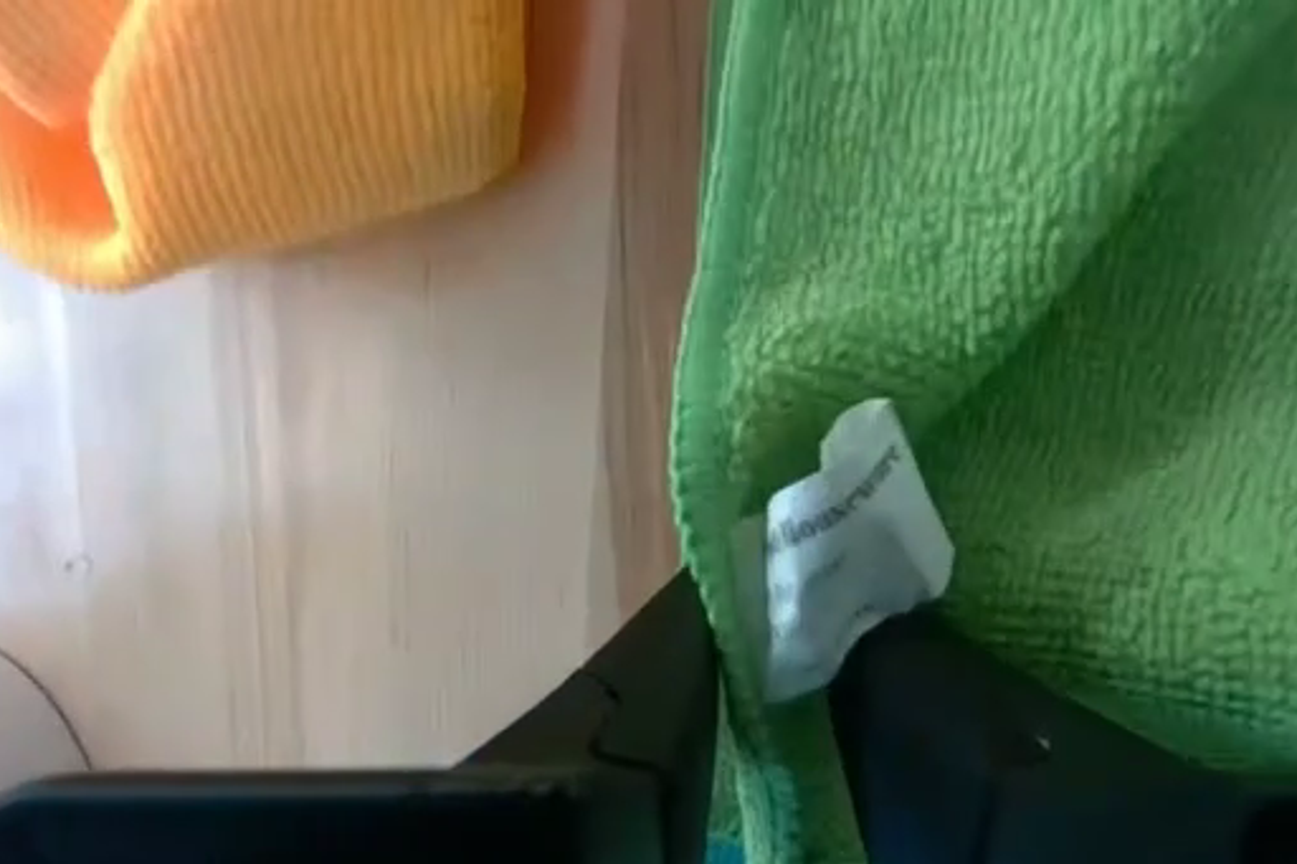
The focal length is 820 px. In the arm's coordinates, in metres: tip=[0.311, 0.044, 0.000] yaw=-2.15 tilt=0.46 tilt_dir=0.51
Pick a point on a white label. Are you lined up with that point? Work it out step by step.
White label: pixel (852, 543)
Where the gripper would land: (809, 582)
Gap right in the image ≈ 0.015 m
Gap up in the image ≈ 0.014 m
Image right, in the arm's axes = (cos(yaw), sin(yaw)) = (cos(-2.15), sin(-2.15)) = (-0.547, -0.837)
Image up, in the arm's axes = (-sin(yaw), cos(yaw)) = (0.837, -0.547)
Move = gap right * image right + gap up * image up = 0.015 * (-0.547, -0.837) + 0.014 * (0.837, -0.547) = (0.004, -0.020) m
Target = tip + move = (0.311, 0.044) + (0.004, -0.020) = (0.315, 0.024) m
Length of the move = sqrt(0.004^2 + (-0.020)^2) = 0.02040 m
Lined up (within 0.02 m)? 0.02040 >= 0.02, so no
